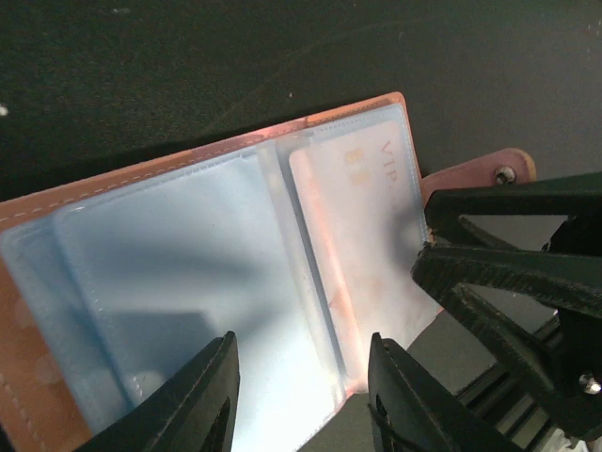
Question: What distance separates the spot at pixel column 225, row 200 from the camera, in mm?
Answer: 98 mm

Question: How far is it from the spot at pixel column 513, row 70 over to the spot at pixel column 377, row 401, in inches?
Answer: 9.3 in

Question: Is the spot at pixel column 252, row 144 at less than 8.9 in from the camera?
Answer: Yes

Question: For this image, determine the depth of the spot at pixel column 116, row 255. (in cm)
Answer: 8.2 cm

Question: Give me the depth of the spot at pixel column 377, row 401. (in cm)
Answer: 8.8 cm

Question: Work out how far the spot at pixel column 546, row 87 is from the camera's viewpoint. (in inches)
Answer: 10.7 in

